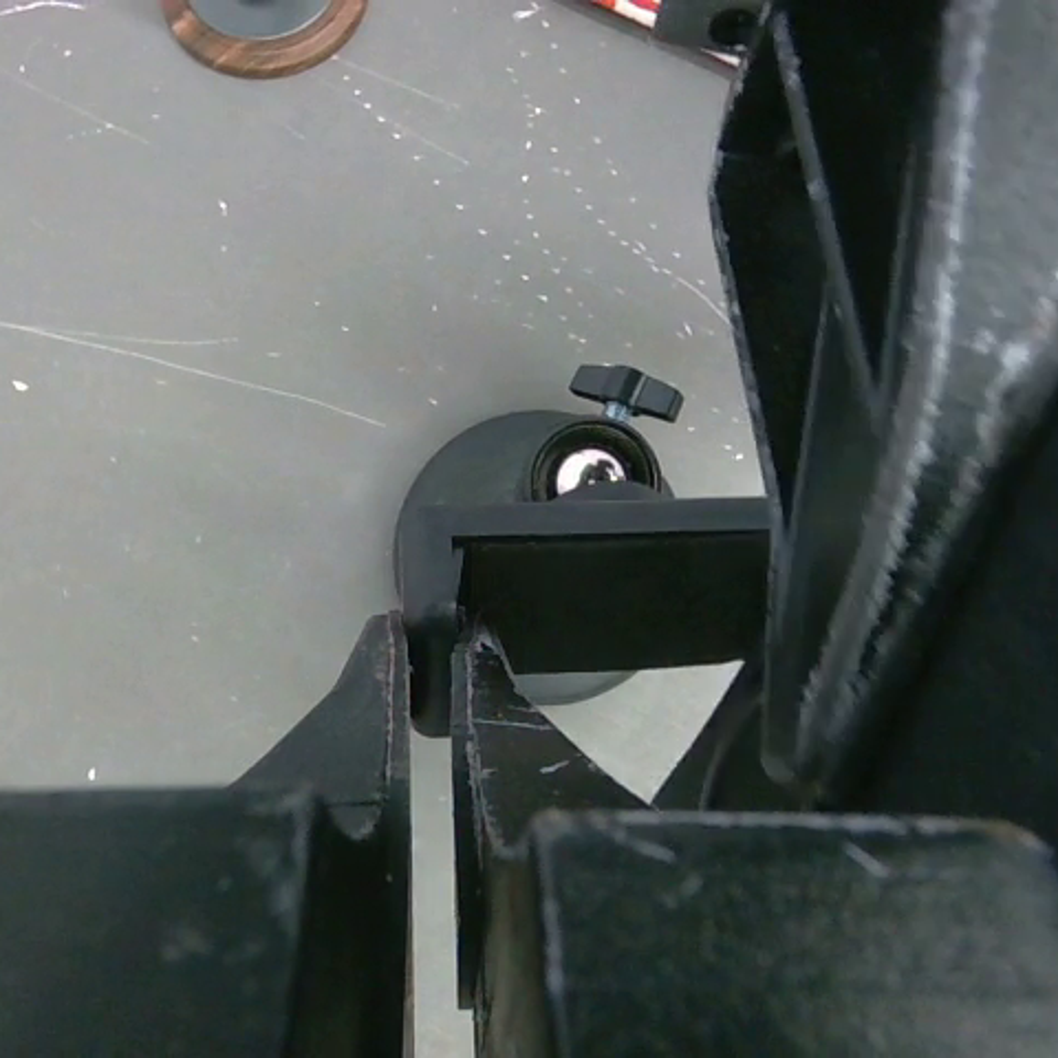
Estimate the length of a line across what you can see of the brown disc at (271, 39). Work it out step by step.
Actual size ≈ 7.4 cm
Edges: (179, 39), (347, 39)
Size in pixels = 347 − 179 = 168 px
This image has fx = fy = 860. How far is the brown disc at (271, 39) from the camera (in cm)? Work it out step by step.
Depth = focal length × actual size / size in pixels = 860 × 7.4 / 168 = 37.9 cm
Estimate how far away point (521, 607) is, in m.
0.142
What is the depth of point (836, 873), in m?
0.032
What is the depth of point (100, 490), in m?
0.345
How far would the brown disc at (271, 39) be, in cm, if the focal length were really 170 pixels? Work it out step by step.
Depth = focal length × actual size / size in pixels = 170 × 7.4 / 168 = 7.5 cm
